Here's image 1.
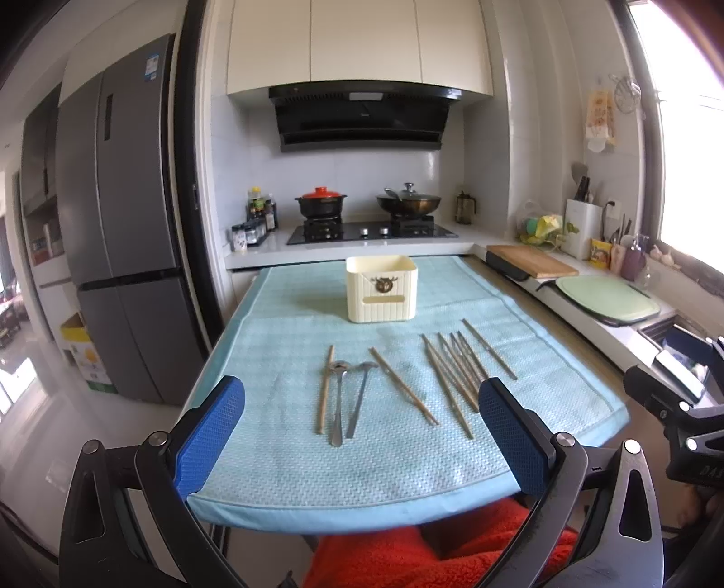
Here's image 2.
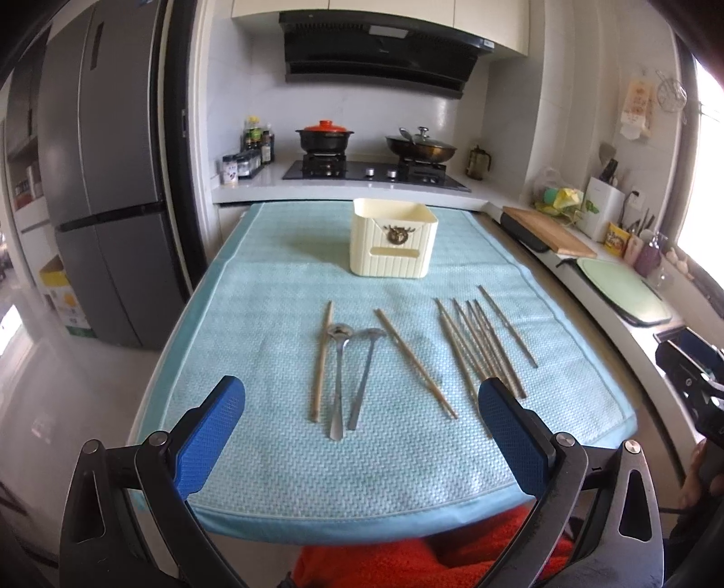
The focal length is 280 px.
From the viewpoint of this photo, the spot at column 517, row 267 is 658mm away.
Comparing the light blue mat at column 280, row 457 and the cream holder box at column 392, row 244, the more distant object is the cream holder box.
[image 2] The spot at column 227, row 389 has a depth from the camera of 95mm.
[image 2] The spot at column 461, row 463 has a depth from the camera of 267mm.
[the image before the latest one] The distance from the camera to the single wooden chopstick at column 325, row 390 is 457mm.
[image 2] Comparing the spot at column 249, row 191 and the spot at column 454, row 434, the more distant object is the spot at column 249, row 191.
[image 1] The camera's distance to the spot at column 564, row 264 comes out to 791mm.
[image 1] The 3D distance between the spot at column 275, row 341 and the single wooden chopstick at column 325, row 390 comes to 203mm.
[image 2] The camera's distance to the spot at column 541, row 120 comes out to 821mm.
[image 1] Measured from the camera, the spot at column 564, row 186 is 936mm away.
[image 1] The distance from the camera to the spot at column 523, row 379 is 446mm.
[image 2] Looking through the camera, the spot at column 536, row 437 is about 67mm away.
